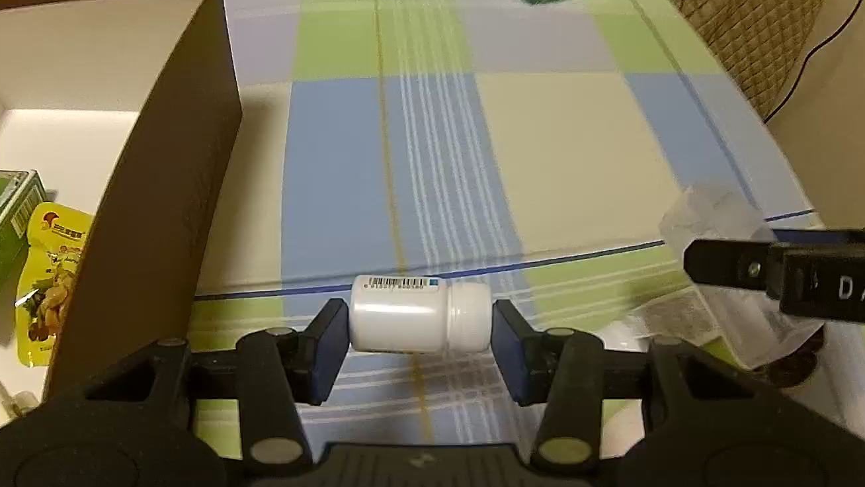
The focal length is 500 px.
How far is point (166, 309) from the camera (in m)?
0.212
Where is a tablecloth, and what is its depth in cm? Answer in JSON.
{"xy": [567, 141], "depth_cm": 35.2}
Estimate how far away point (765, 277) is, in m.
0.165
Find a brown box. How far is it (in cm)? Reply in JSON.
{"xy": [183, 167], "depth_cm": 23.0}
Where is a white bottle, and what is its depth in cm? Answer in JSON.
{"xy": [420, 314], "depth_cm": 13.3}
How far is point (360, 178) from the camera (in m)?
0.313
